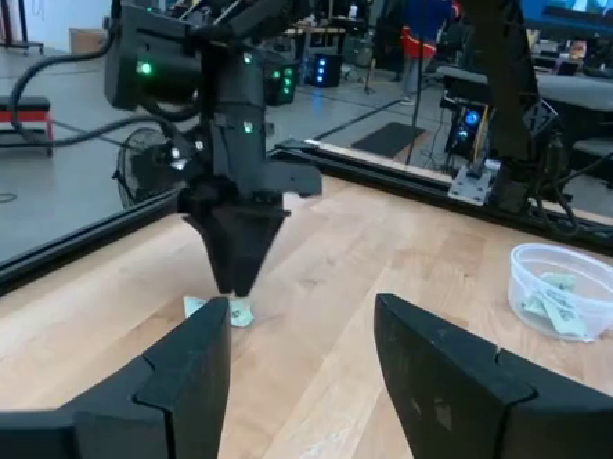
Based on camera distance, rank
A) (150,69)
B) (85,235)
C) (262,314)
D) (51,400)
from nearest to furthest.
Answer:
(51,400) → (150,69) → (262,314) → (85,235)

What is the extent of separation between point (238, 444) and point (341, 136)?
3.45 meters

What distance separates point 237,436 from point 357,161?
58.9 centimetres

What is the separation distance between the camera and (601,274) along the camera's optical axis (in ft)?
1.54

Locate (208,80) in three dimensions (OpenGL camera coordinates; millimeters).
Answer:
(-77, 117, -345)

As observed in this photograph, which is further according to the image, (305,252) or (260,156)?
(305,252)

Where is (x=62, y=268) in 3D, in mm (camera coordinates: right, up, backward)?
(-235, -38, -409)

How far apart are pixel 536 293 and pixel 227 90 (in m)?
0.34

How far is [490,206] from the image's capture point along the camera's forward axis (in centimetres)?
68.5

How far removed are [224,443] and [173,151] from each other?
8.09 inches

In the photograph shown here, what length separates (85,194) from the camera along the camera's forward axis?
2.17 metres

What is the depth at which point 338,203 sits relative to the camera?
65.5 cm

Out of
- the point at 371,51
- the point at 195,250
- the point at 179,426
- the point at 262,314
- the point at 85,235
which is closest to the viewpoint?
the point at 179,426

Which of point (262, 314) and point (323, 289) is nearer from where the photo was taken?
point (262, 314)

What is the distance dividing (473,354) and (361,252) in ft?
1.51

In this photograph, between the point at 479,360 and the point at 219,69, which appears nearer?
the point at 479,360

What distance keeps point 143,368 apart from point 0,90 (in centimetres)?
402.8

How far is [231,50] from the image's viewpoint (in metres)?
0.33

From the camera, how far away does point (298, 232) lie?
55.3 cm

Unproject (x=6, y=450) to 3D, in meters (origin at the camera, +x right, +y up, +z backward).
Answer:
(-0.024, -0.018, -0.033)

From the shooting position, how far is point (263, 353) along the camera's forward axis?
35.7cm

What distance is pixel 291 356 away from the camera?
35.9 centimetres

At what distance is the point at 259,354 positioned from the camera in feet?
1.16
